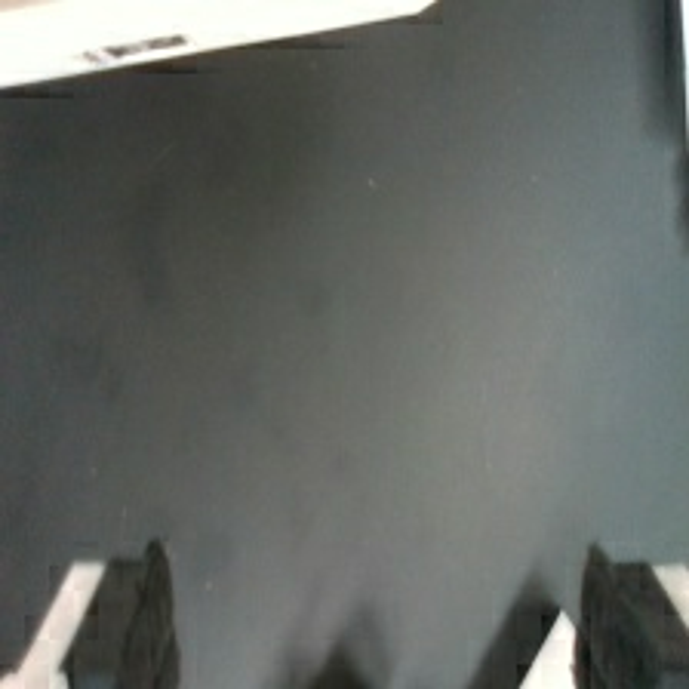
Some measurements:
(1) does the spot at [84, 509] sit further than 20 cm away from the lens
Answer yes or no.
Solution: no
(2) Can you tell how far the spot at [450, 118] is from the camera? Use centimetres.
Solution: 16.4 cm
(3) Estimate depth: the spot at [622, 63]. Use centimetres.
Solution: 17.2 cm
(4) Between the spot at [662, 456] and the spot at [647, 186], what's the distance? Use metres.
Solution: 0.063 m
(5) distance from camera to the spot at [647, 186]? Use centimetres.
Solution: 18.0 cm
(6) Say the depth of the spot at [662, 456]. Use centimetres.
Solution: 19.6 cm
